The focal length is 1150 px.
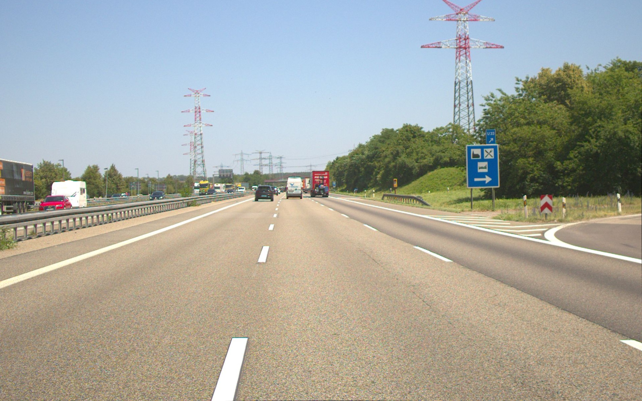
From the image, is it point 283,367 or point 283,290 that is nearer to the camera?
point 283,367

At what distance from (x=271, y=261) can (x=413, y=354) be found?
497 inches

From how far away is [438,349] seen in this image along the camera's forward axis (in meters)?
10.6

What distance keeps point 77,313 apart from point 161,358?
12.0ft

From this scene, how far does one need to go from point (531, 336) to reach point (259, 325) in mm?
2901

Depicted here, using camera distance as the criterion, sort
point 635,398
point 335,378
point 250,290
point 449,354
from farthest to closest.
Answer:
point 250,290 > point 449,354 > point 335,378 > point 635,398

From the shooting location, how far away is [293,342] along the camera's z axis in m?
11.2

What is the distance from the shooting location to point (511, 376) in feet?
30.2

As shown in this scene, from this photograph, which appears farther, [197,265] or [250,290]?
[197,265]

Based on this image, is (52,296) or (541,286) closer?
(52,296)

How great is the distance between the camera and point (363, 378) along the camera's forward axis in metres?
9.09

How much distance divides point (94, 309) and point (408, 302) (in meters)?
4.02

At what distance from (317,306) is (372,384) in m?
5.45

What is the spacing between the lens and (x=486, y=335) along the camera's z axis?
1170cm

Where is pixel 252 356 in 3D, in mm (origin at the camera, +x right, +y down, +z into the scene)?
(-586, 1399, 10087)

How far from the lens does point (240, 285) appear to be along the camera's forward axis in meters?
17.1

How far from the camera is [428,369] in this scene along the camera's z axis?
9.61 metres

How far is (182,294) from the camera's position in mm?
15763

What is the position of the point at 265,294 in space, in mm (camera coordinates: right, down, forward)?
(-732, 1352, 15811)

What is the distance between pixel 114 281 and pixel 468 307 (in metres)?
6.04

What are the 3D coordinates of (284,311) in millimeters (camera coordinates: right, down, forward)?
(-414, 1368, 13673)

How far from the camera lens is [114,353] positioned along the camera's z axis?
10.2 meters

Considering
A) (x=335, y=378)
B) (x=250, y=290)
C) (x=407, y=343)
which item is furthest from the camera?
(x=250, y=290)
